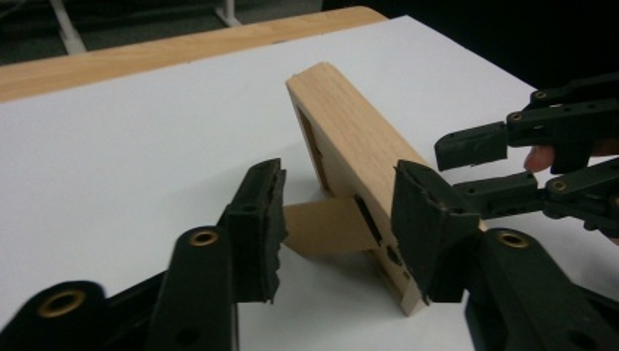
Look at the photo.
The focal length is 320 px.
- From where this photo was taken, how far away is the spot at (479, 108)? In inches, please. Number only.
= 15.5
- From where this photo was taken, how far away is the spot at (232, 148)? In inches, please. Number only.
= 11.2
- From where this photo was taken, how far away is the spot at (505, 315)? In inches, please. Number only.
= 2.2
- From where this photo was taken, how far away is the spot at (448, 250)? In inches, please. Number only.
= 2.9
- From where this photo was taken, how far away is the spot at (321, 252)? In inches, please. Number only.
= 8.3
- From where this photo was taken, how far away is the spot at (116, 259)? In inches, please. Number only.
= 8.1
